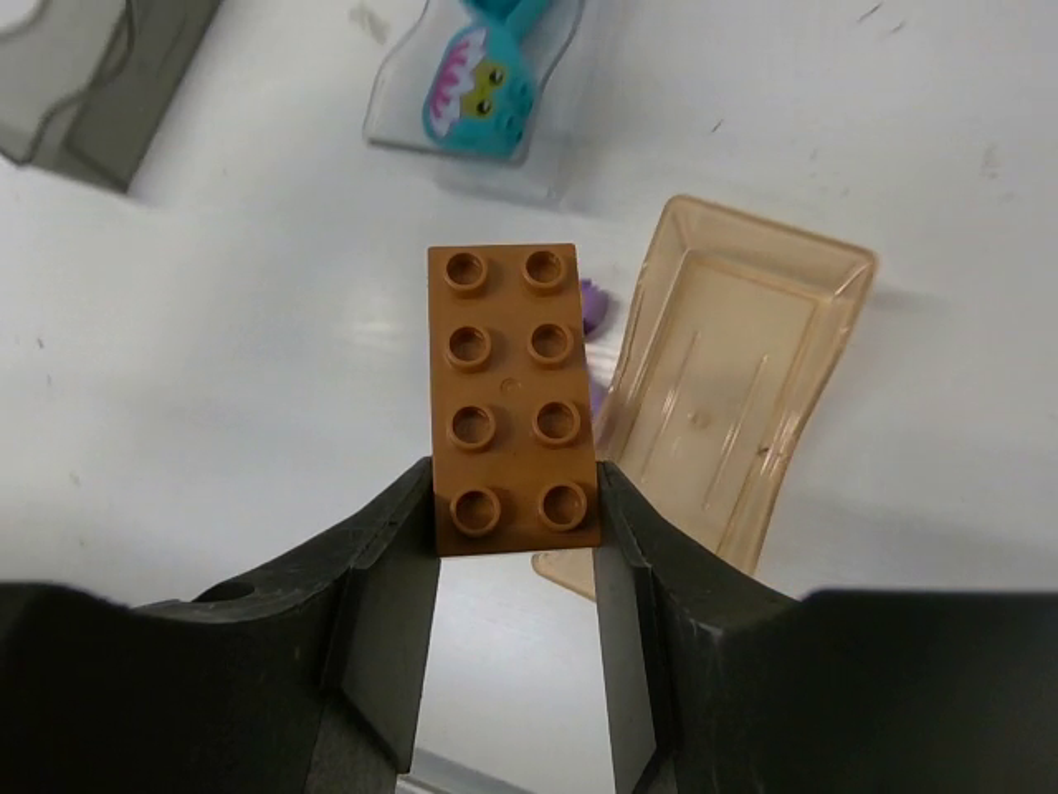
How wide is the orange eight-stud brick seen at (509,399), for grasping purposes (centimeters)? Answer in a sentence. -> Side to side, the width of the orange eight-stud brick seen at (509,399) is about 3.1 centimeters.
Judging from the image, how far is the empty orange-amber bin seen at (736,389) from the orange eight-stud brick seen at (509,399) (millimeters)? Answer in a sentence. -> The actual distance between the empty orange-amber bin seen at (736,389) and the orange eight-stud brick seen at (509,399) is close to 196 millimeters.
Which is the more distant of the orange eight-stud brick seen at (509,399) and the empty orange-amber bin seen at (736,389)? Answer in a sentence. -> Of the orange eight-stud brick seen at (509,399) and the empty orange-amber bin seen at (736,389), the one sitting further away is the empty orange-amber bin.
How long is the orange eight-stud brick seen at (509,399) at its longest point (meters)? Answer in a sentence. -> A ruler laid along the orange eight-stud brick seen at (509,399) would read about 0.063 meters.
